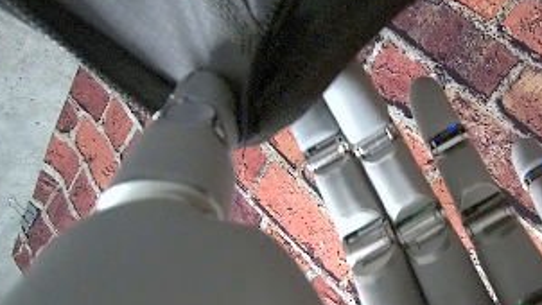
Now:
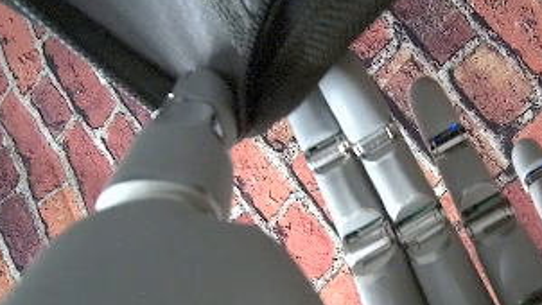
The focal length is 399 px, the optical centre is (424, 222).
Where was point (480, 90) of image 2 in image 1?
[532, 113]
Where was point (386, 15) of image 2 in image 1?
[426, 61]
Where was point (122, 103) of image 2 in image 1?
hidden
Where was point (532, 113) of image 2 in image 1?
out of view
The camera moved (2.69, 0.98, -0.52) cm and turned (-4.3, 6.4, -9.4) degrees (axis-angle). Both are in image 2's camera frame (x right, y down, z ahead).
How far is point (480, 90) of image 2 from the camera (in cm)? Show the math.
Match in image 1: (532, 113)
Lens distortion: small, but non-square pixels can throw off triangulation
Estimated depth ≈ 44.3 cm
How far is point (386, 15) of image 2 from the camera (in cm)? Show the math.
Match in image 1: (426, 61)
Lens distortion: small, but non-square pixels can throw off triangulation
Estimated depth ≈ 47.0 cm
